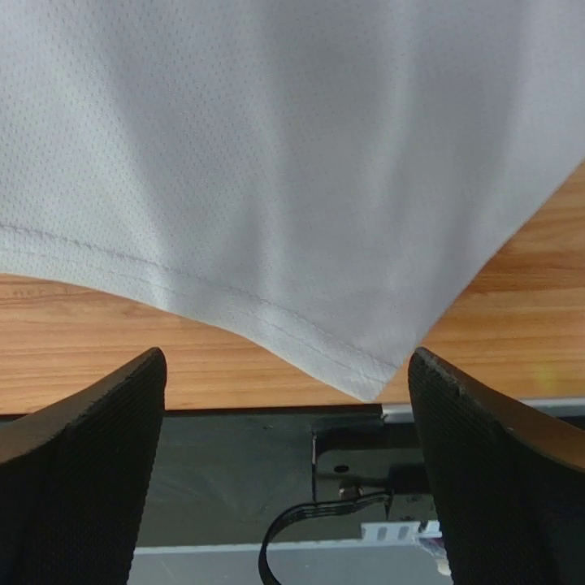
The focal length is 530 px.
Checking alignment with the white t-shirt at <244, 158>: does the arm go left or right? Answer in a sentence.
Relative to the end effector, the white t-shirt at <244, 158> falls on the left.
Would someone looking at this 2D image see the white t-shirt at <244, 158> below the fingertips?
No.
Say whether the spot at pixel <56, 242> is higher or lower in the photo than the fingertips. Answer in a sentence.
The spot at pixel <56, 242> is higher in the photo.
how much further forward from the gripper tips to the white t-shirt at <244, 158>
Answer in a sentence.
In the pointing direction, the distance still to close between the jaws and the white t-shirt at <244, 158> is 0.021 m.
